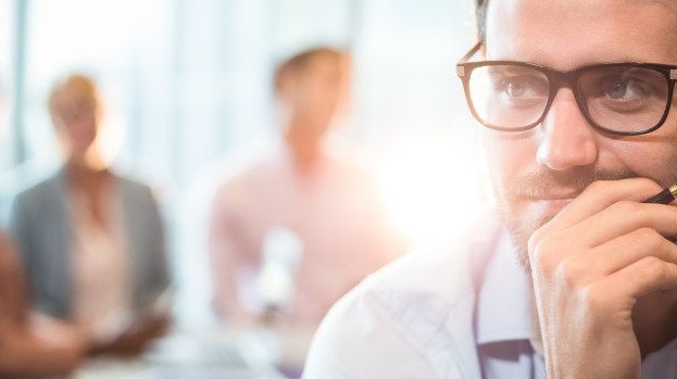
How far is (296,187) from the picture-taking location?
229cm

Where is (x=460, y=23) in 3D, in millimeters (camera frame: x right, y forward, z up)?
(499, 3337, 683)

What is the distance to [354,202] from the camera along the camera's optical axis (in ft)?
7.56

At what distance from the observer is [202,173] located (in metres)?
3.47

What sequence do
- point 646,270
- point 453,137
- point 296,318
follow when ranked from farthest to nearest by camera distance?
point 453,137, point 296,318, point 646,270

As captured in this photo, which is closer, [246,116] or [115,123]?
[115,123]

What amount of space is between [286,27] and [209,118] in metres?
0.51

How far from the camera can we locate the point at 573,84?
22.2 inches

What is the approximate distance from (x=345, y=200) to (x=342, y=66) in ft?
1.22

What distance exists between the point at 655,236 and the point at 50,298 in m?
2.07

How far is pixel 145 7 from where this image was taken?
3.33 meters

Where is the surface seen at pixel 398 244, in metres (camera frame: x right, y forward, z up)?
(0.17, 2.30, -0.15)

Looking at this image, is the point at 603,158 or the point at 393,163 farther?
the point at 393,163

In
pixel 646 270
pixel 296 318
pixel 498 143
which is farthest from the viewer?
pixel 296 318

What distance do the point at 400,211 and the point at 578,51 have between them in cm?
180

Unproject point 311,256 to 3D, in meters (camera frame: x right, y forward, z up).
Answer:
(-0.07, 2.25, -0.18)

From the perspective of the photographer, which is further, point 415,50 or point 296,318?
point 415,50

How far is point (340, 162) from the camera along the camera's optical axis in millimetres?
2339

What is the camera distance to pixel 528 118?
1.98 feet

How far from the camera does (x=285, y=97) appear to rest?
90.5 inches

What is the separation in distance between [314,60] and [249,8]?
4.35ft

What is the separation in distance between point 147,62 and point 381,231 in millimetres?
1518

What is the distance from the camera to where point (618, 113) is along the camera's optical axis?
57 cm
